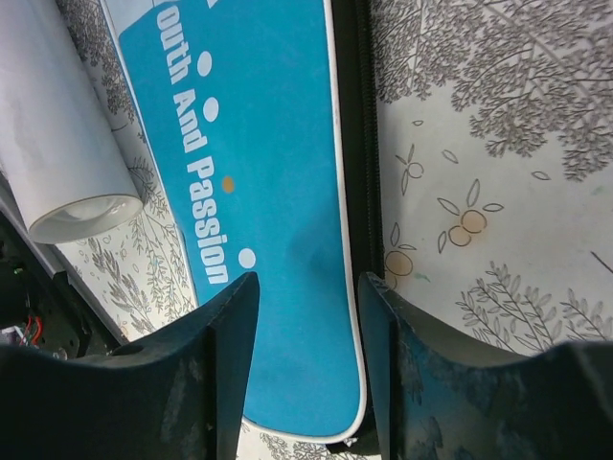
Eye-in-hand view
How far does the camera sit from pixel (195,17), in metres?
I'd estimate 0.188 metres.
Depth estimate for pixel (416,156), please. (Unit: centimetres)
It's about 15.7 centimetres away.
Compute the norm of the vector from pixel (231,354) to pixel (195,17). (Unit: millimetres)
Close to 171 millimetres.
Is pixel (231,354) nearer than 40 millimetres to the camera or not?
No
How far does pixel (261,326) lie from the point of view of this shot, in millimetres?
It's about 190 millimetres away.
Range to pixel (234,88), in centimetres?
17.8 centimetres, roughly.
